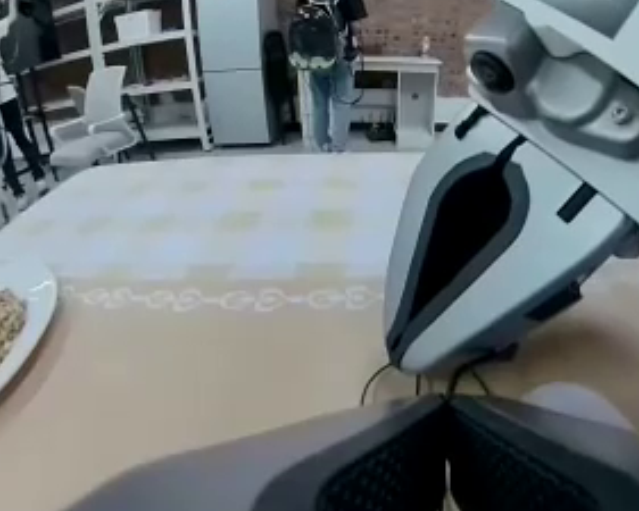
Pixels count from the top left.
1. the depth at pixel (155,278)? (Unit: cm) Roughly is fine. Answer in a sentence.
I'd say 23 cm.
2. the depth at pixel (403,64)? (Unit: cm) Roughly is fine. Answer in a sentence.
I'd say 260 cm.
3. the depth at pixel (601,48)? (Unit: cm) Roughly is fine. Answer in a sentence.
I'd say 6 cm.
